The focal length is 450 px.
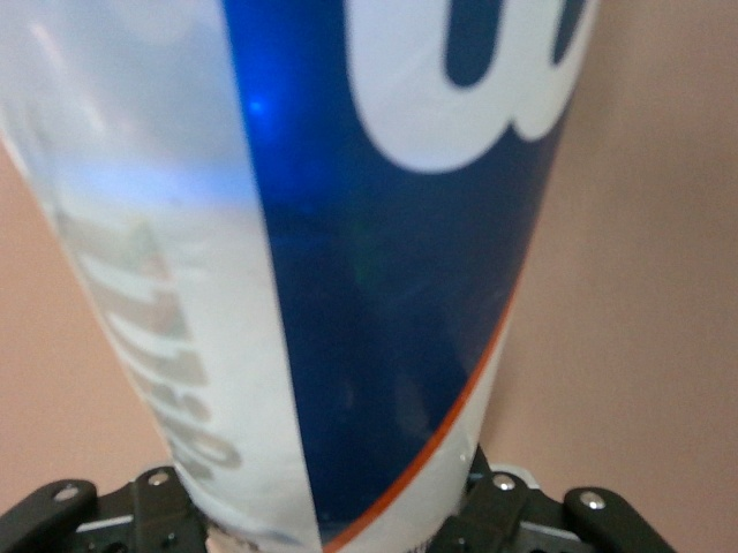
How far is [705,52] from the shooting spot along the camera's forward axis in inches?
10.11

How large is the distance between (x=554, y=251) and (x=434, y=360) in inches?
7.71

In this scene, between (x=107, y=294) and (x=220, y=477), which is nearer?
(x=107, y=294)

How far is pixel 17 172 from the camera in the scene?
318 mm

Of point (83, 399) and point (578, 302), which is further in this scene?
point (83, 399)

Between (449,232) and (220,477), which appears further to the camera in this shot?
(220,477)

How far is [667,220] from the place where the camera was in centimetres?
23.6

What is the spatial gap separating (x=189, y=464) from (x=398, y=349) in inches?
1.99

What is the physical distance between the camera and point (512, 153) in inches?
2.41

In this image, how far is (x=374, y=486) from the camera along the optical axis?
0.263 feet

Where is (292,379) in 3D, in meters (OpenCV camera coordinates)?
(-0.011, 0.013, 0.061)

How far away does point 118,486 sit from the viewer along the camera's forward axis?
0.814ft

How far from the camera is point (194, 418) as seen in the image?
70mm

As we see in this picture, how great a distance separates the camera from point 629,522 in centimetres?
9.5

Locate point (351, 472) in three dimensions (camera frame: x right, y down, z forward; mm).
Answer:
(-4, 32, 75)

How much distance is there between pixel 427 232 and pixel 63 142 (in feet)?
0.132

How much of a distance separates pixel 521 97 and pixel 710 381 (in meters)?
0.226

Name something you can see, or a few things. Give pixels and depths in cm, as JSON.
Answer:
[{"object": "blue-and-white label", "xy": [381, 230], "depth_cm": 5.1}]
